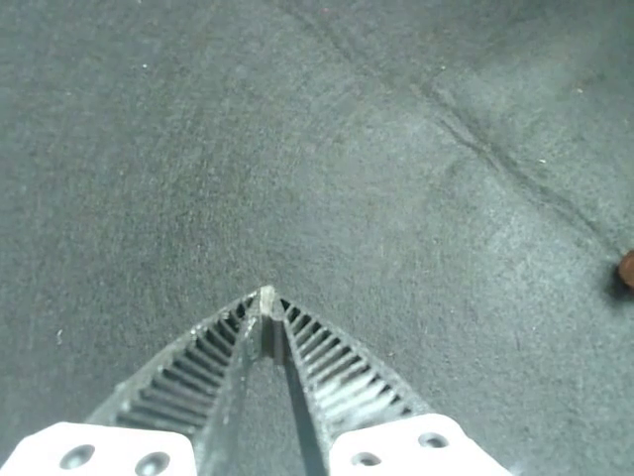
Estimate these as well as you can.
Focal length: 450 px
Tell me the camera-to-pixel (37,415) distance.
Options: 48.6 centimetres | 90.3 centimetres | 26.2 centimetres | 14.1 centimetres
14.1 centimetres

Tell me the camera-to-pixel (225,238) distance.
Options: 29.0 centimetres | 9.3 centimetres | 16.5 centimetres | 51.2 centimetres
16.5 centimetres

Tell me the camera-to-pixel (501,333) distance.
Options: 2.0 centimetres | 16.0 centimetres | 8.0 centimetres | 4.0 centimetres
16.0 centimetres

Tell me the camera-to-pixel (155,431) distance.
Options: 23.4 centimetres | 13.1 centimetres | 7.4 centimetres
7.4 centimetres

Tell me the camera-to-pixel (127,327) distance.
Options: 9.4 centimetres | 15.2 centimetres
15.2 centimetres

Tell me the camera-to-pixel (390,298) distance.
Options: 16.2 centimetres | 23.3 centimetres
16.2 centimetres

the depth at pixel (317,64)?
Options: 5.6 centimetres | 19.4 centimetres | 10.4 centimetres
19.4 centimetres

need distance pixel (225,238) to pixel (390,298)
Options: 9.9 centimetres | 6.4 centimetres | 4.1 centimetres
6.4 centimetres

